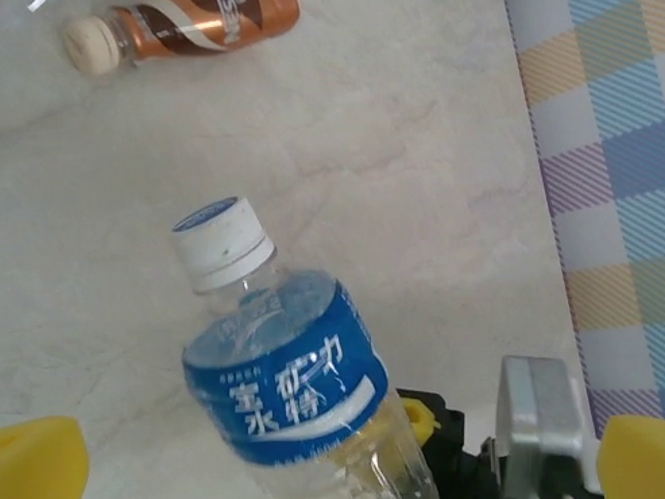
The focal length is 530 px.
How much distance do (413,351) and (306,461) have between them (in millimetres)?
317

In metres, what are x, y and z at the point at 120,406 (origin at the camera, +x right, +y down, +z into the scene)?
(-0.123, 0.091, 0.308)

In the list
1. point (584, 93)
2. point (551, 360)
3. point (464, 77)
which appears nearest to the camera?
point (551, 360)

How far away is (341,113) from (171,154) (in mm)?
184

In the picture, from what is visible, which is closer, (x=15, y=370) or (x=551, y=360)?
(x=551, y=360)

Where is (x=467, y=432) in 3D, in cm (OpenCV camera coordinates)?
(13.4, 18.2, 52.6)

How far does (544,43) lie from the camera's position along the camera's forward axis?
796 millimetres

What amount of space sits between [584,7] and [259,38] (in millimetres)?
591

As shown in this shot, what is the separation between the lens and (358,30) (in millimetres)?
530

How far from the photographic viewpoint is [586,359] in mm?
769

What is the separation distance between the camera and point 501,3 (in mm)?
782

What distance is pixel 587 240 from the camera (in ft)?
2.50

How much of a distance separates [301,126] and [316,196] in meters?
0.06

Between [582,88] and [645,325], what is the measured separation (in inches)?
13.67

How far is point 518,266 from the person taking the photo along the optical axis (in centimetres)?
66.3

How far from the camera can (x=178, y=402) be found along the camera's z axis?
1.090ft

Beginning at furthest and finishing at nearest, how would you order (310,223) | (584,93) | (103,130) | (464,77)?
(584,93), (464,77), (310,223), (103,130)

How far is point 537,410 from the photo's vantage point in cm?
17.9

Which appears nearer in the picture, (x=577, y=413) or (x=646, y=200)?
(x=577, y=413)

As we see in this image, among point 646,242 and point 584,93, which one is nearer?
point 646,242

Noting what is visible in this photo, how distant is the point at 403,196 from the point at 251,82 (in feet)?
0.62

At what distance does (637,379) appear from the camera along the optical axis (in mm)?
721

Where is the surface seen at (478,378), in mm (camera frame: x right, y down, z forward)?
(153, 136, 556)
